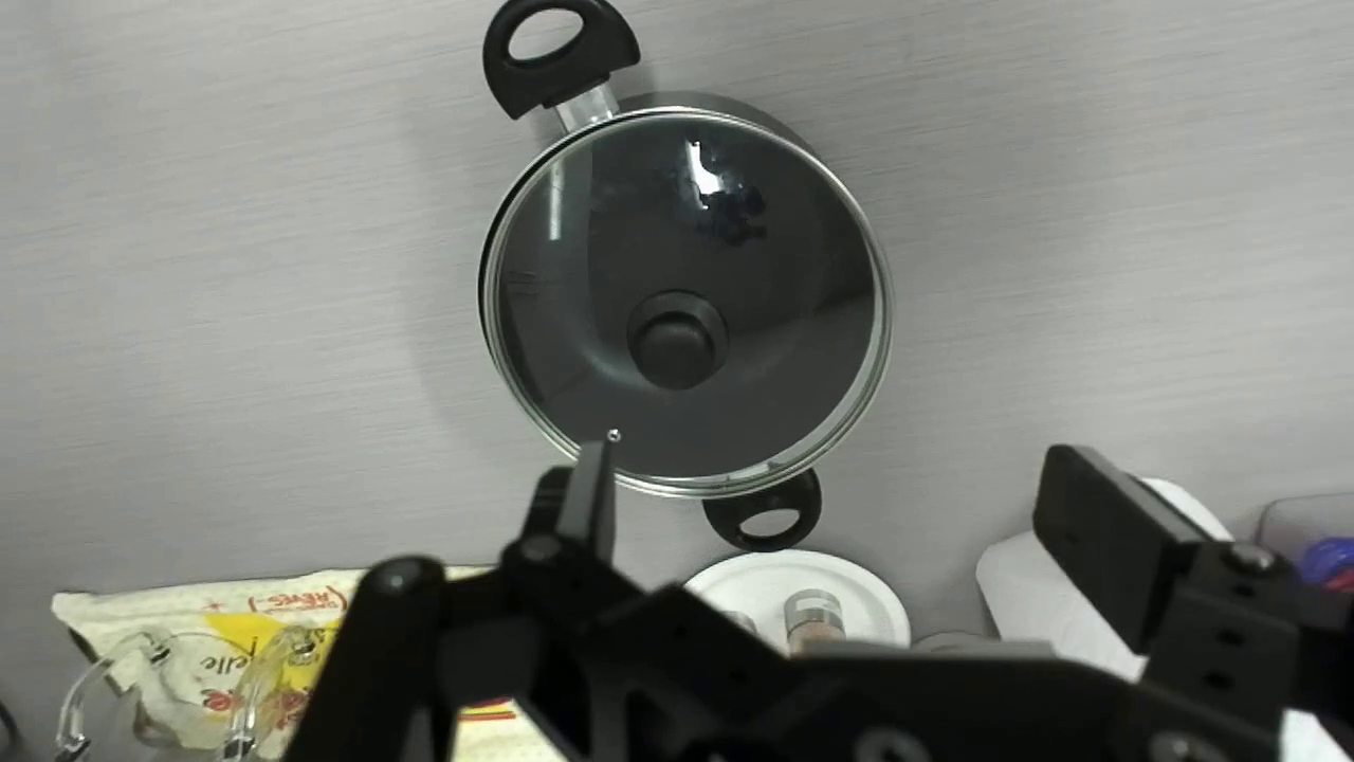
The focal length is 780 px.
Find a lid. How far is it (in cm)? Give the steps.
Pixel: (683, 276)
Opposite edges: (505, 205), (869, 398)
Size in pixels = √((869 − 505)² + (398 − 205)²) = 412 px
Real size ≈ 24.5 cm
Distance from the camera = focal length × real size / size in pixels = 780 × 24.5 / 412 = 46.4 cm
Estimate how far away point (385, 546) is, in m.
0.712
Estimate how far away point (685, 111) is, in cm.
41.7
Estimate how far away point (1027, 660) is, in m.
0.097
